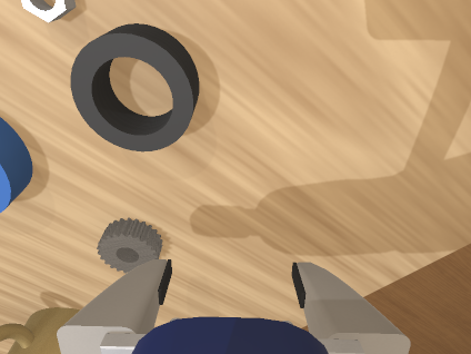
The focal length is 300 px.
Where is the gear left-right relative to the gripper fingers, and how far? The arm's lateral step to align the jaws with the gear is 58 mm to the left.
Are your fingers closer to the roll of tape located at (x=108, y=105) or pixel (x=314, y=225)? In the comparison of the roll of tape located at (x=108, y=105) and pixel (x=314, y=225), the gripper's nearest is pixel (x=314, y=225).
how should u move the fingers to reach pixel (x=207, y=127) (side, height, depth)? Relative to the gripper's fingertips, pixel (x=207, y=127) is positioned 12 mm to the left, 68 mm up and 16 mm forward.
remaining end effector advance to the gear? In the pointing direction, the distance still to close between the jaws and the gear is 22 mm.
